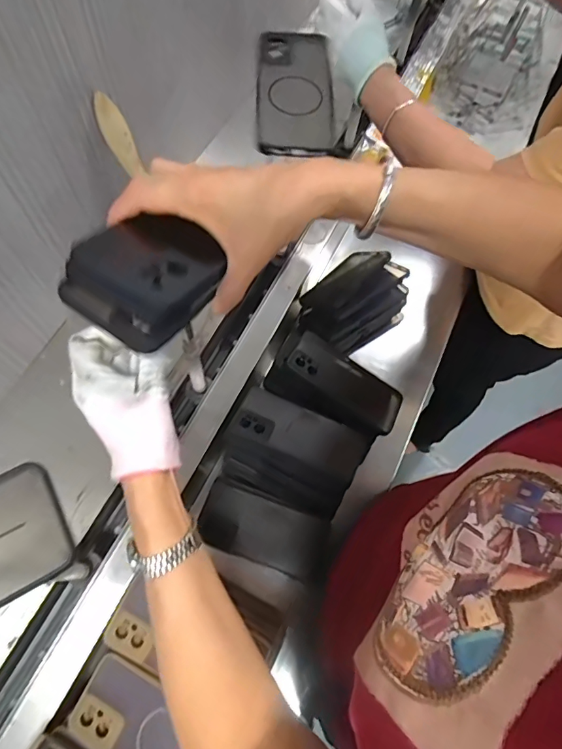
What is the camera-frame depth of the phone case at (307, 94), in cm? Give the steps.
Edge pixels: (300, 32), (300, 157)
Physical span across the view ≈ 12.7 cm
Span in the image = 157 - 32 = 125 px
Focal length ≈ 460 px
Distance = focal length * physical span / span in the image = 460 * 12.7 / 125 = 46.7 cm
